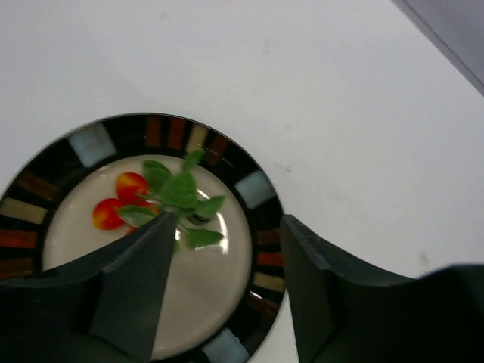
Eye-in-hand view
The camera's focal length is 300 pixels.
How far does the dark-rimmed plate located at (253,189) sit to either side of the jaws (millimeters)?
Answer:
right: 18
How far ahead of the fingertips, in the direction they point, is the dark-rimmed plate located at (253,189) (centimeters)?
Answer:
8.0
